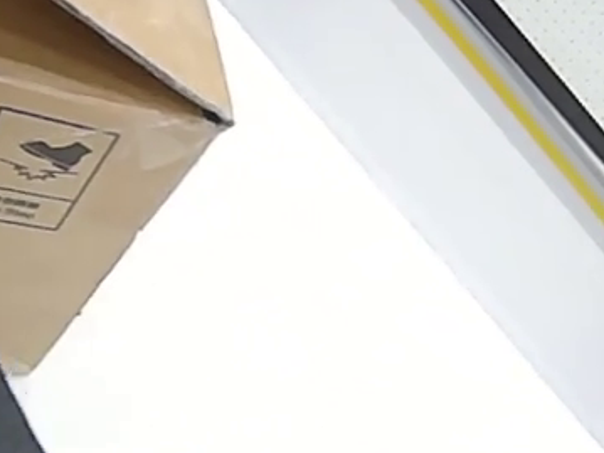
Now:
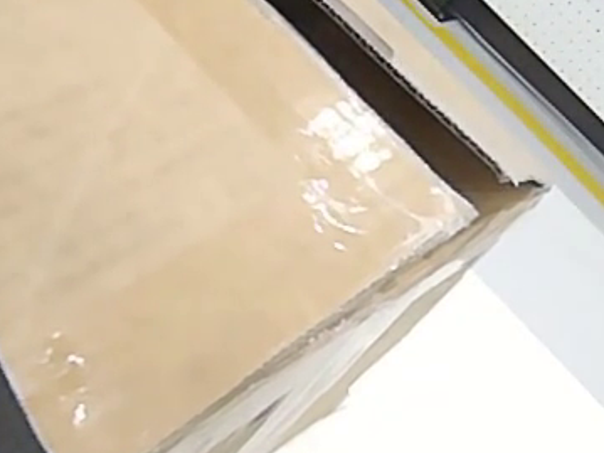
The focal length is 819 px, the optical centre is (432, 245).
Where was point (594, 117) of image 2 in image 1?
[531, 49]
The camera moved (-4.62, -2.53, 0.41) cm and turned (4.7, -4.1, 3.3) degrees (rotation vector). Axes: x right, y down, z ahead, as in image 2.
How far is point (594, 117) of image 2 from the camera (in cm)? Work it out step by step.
Match in image 1: (531, 49)
Lens distortion: small
Without the rotation = (531, 49) rotated by (-4.7, 4.1, -3.3) degrees = (579, 110)
Parallax in x = 579 - 594 = -15 px
Pixels from centre = 579 - 432 = 147 px
Depth = (focal length * move right - pixels from centre * move ahead) / parallax = (819 * (-4.62) - 147 * 0.41) / (-15) = (-3783.78 - 60.27) / (-15) = -3844.05 / (-15) = 256.3 cm
